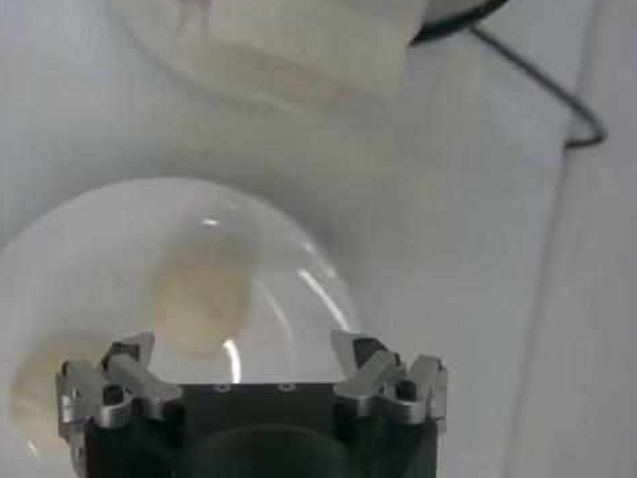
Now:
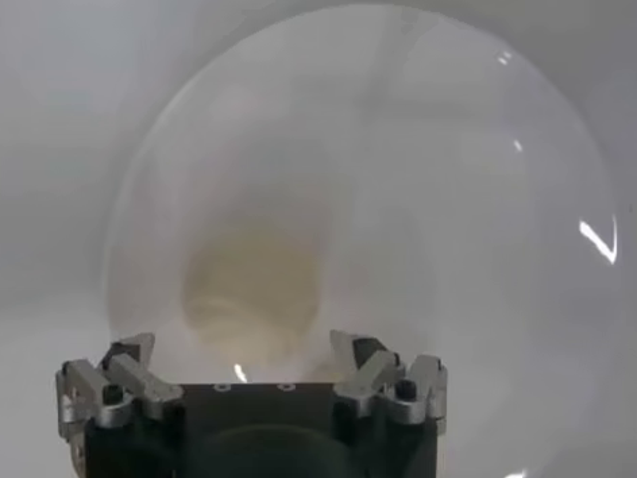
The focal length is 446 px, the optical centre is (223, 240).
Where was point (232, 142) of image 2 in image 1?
[64, 269]
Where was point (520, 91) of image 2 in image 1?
[291, 246]
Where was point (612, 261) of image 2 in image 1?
hidden
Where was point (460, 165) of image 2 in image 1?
[251, 294]
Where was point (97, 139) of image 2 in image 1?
out of view
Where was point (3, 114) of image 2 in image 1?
out of view
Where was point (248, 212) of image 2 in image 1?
[75, 323]
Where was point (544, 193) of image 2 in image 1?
[313, 320]
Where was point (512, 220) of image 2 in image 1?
[289, 338]
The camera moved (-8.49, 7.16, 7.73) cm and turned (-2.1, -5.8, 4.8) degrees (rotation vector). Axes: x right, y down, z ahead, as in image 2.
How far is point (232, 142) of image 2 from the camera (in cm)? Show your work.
Same point in image 1: (64, 269)
Lens distortion: small
Corrected for the turn = (64, 269) rotated by (2.1, 5.8, -4.8) degrees = (116, 263)
Shift in y = 263 - 142 = 121 px
Pixels from centre = 263 - 240 = 23 px
Depth = (focal length × move down - pixels from centre × move ahead) / shift = (446 × 7.16 - 23 × 7.73) / 121 = (3193.36 - 177.79) / 121 = 3015.57 / 121 = 24.9 cm
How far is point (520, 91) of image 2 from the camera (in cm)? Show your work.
Same point in image 1: (291, 246)
Lens distortion: small
Corrected for the turn = (291, 246) rotated by (2.1, 5.8, -4.8) degrees = (338, 222)
Shift in x = 338 - 520 = -182 px
Pixels from centre = 338 - 223 = 115 px
Depth = (focal length × move right - pixels from centre × move ahead) / shift = (446 × (-8.49) - 115 × 7.73) / (-182) = (-3786.54 - 888.95) / (-182) = -4675.49 / (-182) = 25.7 cm
